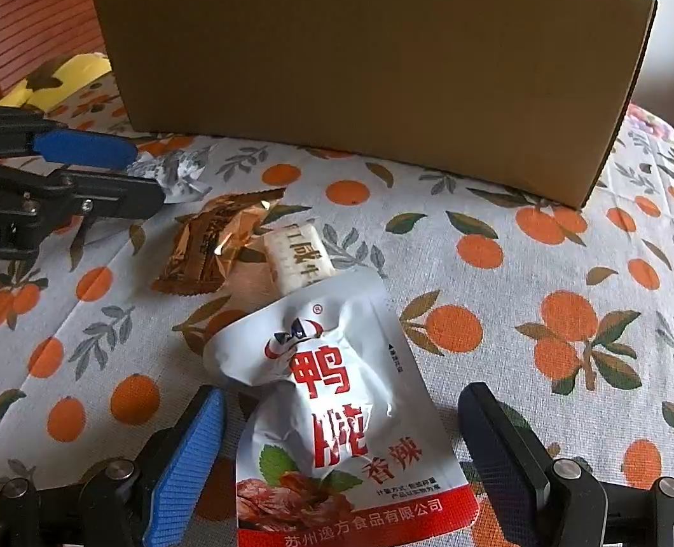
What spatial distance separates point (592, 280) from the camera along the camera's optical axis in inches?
5.90

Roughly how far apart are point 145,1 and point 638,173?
335 mm

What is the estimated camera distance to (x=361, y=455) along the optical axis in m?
0.102

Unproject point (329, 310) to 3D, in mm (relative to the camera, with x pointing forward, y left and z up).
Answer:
(125, 2, -12)

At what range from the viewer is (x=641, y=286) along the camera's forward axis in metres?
0.147

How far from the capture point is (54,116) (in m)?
0.306

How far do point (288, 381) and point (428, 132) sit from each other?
140 millimetres

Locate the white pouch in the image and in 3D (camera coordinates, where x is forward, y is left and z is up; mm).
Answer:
[338,414], at (103, 0, -39)

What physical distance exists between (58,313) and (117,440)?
0.073m

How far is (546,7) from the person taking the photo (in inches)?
4.49

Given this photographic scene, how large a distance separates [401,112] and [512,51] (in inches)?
2.51

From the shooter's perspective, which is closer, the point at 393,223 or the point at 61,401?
the point at 61,401

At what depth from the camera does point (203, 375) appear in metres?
0.127

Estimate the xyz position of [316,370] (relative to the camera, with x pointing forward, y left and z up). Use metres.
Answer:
(0.109, 0.006, -0.028)

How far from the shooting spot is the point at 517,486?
68mm

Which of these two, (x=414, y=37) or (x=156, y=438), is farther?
(x=414, y=37)

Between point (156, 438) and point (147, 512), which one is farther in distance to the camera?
point (156, 438)

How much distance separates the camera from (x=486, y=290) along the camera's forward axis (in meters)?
0.148
